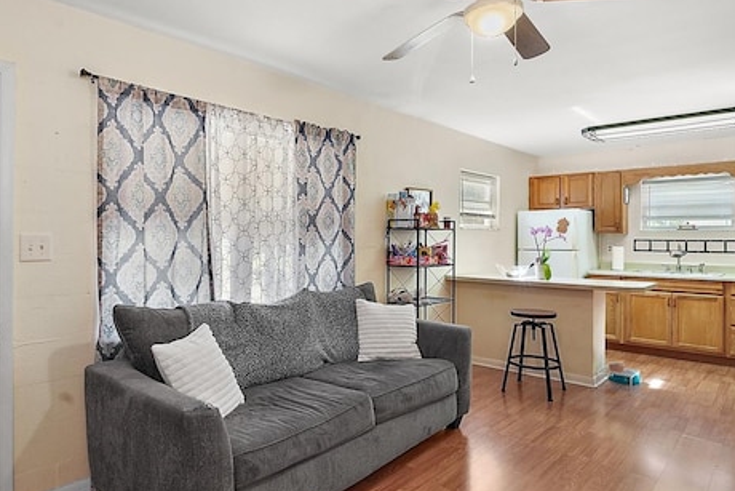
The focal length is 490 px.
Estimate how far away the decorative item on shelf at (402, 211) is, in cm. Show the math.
Opposite edges: (402, 190), (402, 227)
True size ≈ 32.1 cm
Apparent size = 227 − 190 = 37 px
Distance = focal length × true size ÷ apparent size = 490 × 32.1 ÷ 37 = 425.1 cm
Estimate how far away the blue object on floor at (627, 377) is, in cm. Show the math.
Opposite edges: (609, 373), (641, 379)
True size ≈ 28.5 cm
Apparent size = √((641 − 609)² + (379 − 373)²) = 33 px
Distance = focal length × true size ÷ apparent size = 490 × 28.5 ÷ 33 = 423.2 cm
